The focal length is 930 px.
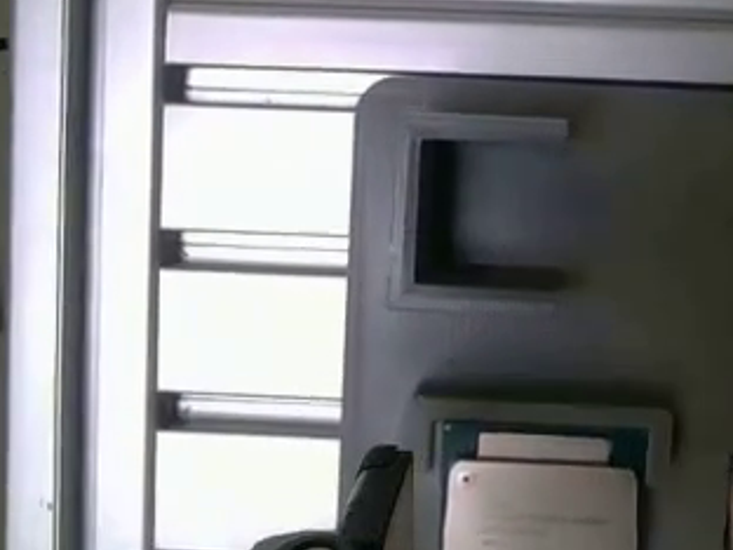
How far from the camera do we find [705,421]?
0.692 feet

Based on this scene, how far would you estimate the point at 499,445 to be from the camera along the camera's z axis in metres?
0.206

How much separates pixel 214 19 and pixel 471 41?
0.061m

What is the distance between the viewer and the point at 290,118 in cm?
22.4

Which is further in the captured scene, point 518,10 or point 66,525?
point 66,525

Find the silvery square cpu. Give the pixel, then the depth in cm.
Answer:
(543, 548), 20.5 cm

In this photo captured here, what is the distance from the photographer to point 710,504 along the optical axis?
21.3 cm

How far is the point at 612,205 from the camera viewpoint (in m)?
0.208

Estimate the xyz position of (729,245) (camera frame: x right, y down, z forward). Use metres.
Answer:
(0.083, -0.006, 0.205)

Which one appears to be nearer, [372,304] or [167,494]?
[372,304]

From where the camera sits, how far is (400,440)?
22.1 centimetres

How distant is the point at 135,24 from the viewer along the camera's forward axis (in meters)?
0.227

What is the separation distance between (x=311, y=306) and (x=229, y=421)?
0.036 metres

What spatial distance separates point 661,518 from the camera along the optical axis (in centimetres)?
21.5

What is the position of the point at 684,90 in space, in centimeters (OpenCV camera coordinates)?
(7.3, -4.2, 20.3)

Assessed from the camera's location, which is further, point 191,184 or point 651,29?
point 191,184

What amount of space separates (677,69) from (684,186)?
0.028 metres

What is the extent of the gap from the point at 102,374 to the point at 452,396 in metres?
0.088
